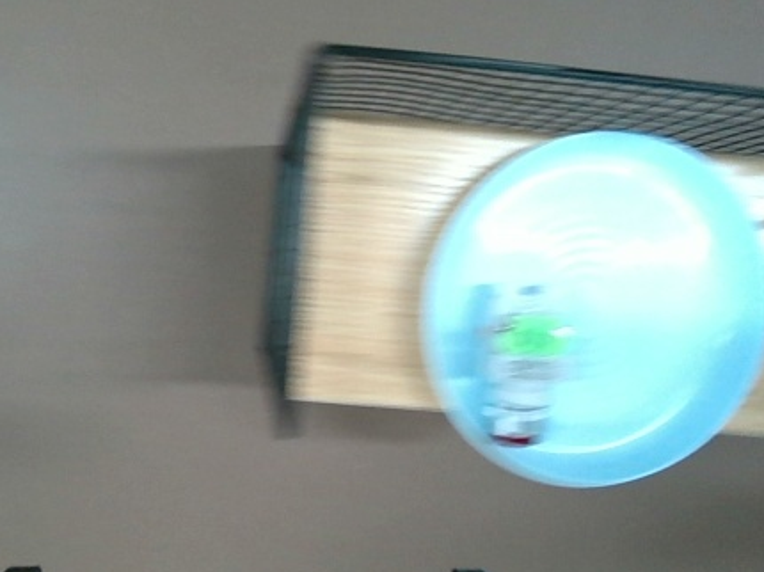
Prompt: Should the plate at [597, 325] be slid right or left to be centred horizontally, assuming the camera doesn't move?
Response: left

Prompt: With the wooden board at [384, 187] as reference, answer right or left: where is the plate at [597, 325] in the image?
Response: right

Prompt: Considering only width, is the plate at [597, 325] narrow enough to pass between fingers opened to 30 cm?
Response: Yes.

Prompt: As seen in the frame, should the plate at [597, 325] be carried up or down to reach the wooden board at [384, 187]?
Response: up

